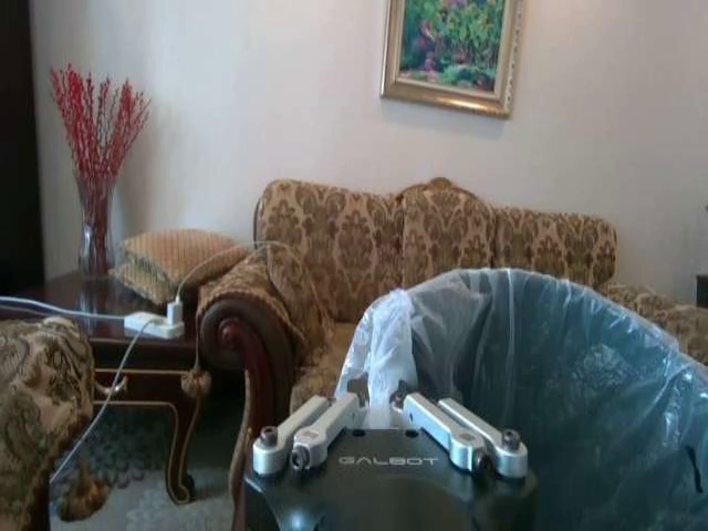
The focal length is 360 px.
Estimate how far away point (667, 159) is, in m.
2.33
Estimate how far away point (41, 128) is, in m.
1.80
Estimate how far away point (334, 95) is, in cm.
199.7
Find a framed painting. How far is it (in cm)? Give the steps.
Location: (450, 49)
Edges: (385, 46), (515, 59)
Size in pixels = √((515 − 385)² + (59 − 46)²) = 131 px
Real size ≈ 77.5 cm
Distance = focal length × real size / size in pixels = 360 × 77.5 / 131 = 213.0 cm
